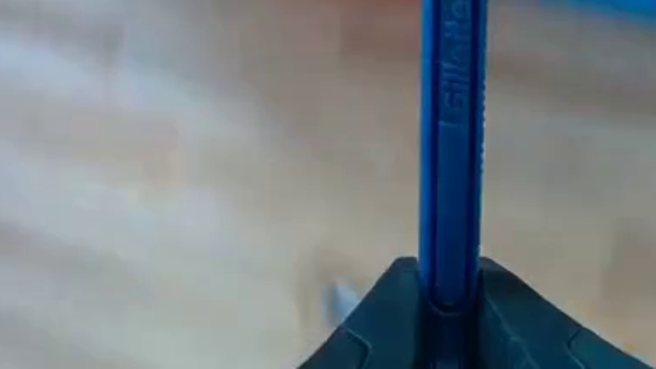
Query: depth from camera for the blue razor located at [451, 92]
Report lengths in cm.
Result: About 8.4 cm.
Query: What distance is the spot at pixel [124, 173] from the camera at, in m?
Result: The camera is 0.310 m from the spot at pixel [124, 173].
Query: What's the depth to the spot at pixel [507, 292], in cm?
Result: Roughly 8.4 cm from the viewpoint.
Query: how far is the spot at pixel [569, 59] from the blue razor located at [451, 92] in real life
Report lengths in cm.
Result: I'd say 15.9 cm.
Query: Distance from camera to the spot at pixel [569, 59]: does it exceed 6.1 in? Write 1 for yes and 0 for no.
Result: 1
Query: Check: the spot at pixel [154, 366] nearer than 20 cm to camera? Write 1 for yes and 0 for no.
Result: 0
